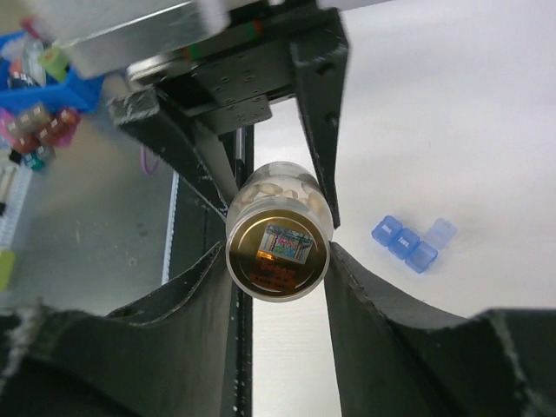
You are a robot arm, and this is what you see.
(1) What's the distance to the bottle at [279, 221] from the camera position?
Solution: About 0.129 m.
